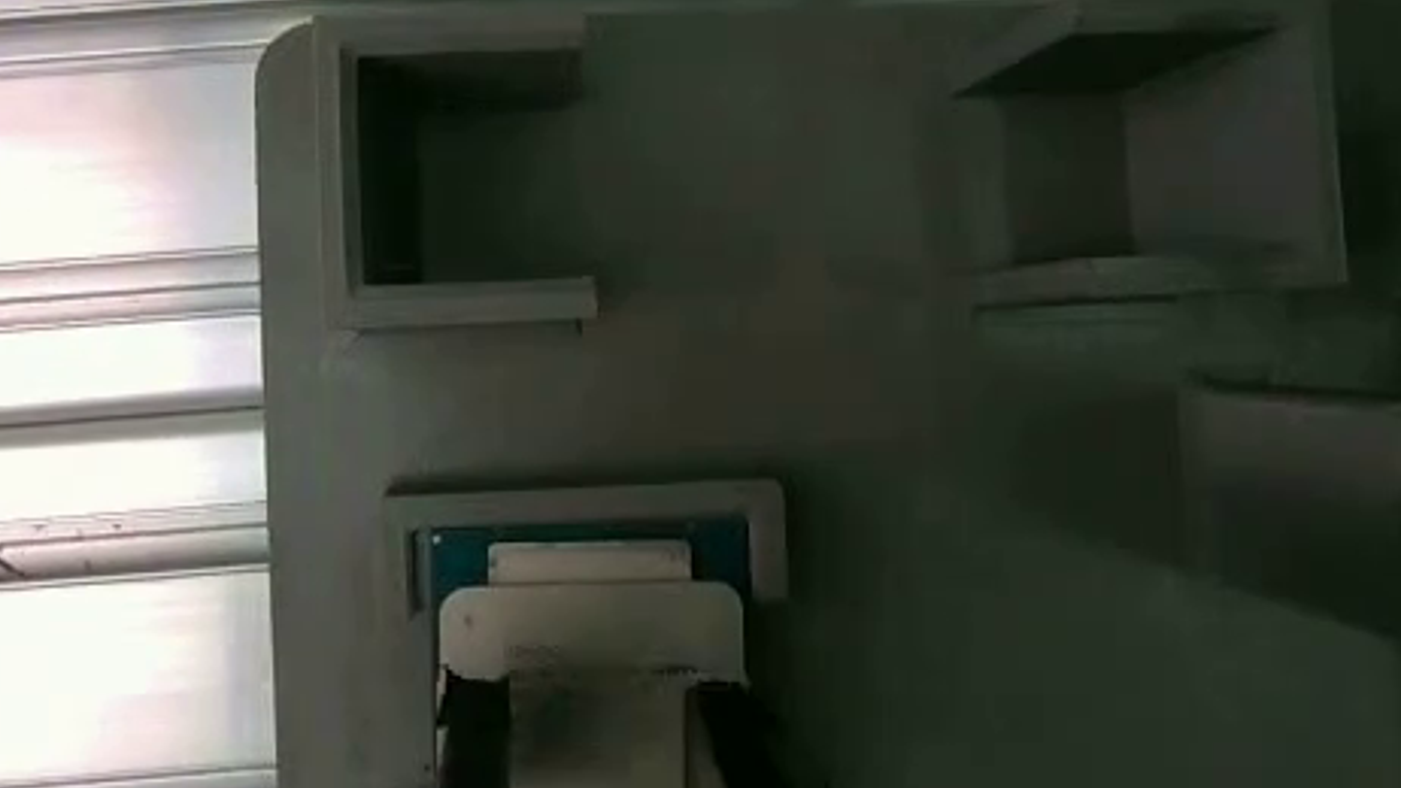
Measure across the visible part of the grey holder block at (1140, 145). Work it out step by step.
Real size ≈ 4.7 cm
Opposite edges: (994, 156), (1333, 132)
Size in the image = √((1333 - 994)² + (156 - 132)²) = 340 px
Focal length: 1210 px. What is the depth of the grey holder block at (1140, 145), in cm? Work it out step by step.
Distance from the camera = focal length × real size / size in the image = 1210 × 4.7 / 340 = 16.7 cm
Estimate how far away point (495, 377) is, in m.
0.182
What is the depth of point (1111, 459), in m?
0.185
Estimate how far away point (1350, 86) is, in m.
0.189
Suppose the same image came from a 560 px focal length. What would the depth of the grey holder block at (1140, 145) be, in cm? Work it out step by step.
Distance from the camera = focal length × real size / size in the image = 560 × 4.7 / 340 = 7.7 cm
